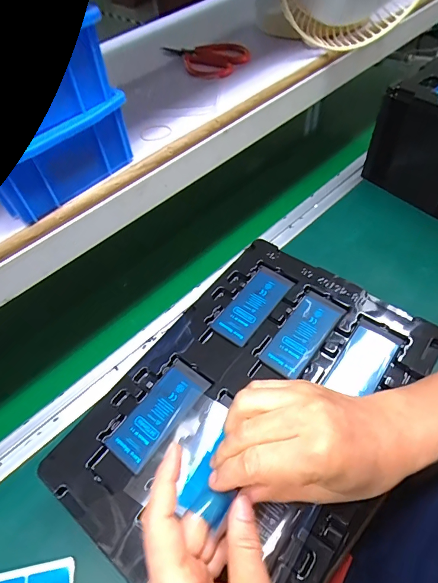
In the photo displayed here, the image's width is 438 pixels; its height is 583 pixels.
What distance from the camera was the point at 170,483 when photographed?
216 mm

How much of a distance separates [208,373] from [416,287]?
0.354m

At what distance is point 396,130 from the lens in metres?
0.569

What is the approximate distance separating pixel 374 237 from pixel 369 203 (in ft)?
0.230

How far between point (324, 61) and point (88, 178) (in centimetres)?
34.8

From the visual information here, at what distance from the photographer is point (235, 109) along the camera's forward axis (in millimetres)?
403

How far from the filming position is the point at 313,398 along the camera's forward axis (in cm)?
23.3

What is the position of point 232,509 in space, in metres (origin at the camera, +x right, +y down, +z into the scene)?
(0.009, 0.139, 0.232)

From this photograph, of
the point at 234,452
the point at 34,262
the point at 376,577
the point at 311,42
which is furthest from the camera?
the point at 34,262

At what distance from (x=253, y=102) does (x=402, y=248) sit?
316mm

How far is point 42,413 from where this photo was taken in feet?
1.518

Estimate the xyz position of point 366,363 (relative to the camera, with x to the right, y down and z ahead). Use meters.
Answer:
(0.255, 0.124, 0.630)

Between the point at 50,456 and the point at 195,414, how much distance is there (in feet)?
0.433

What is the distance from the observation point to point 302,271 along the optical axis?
41.3 cm

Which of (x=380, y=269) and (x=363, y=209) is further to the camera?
(x=363, y=209)

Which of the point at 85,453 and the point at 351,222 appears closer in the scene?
the point at 85,453

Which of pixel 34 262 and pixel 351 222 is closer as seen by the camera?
pixel 351 222

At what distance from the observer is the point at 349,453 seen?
211 mm

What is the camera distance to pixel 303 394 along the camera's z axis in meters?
0.239

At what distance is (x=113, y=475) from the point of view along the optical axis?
1.013ft

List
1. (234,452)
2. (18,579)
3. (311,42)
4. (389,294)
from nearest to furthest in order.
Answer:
(234,452), (18,579), (311,42), (389,294)

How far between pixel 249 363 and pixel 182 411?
7.7 cm

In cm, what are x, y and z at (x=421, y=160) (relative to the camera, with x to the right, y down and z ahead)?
(33.7, -21.8, 60.7)
